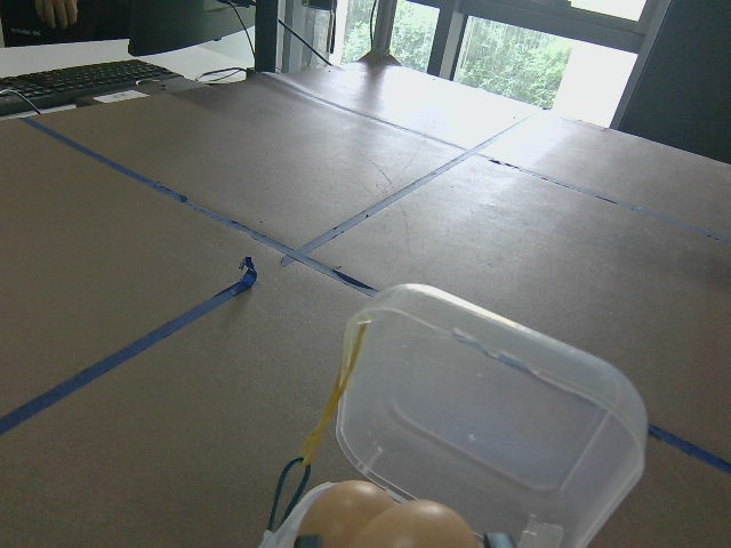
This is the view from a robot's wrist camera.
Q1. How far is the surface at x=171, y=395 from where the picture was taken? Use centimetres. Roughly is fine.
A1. 30 cm

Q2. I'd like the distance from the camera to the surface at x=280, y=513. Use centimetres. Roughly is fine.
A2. 25 cm

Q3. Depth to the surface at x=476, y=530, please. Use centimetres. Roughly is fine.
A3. 26 cm

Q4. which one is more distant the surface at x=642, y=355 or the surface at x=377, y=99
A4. The surface at x=377, y=99

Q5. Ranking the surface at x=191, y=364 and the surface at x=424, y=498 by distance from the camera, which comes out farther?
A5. The surface at x=191, y=364

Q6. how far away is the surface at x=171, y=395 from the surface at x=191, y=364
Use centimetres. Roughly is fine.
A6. 3 cm

